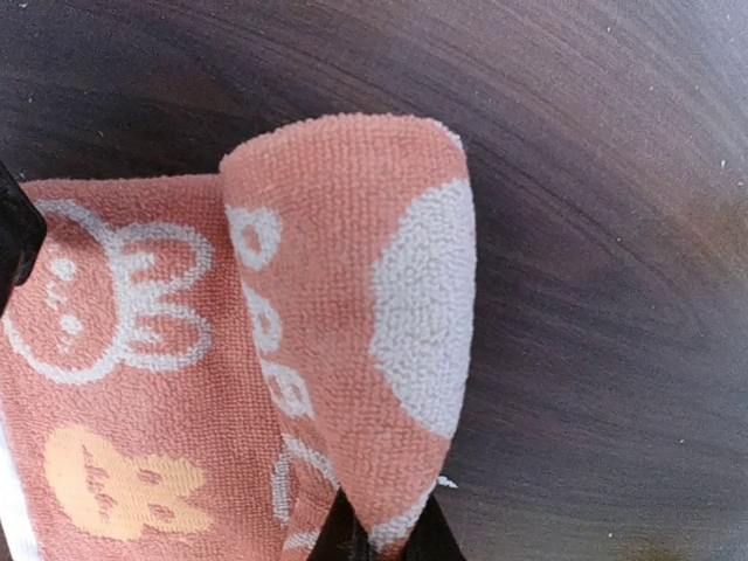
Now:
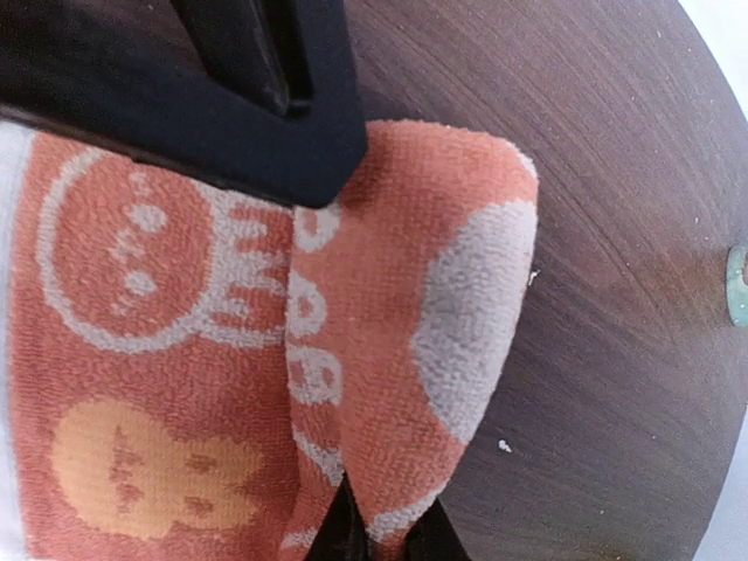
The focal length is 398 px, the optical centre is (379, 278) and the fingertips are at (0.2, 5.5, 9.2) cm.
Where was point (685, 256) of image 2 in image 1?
[710, 212]
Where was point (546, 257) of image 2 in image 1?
[483, 256]
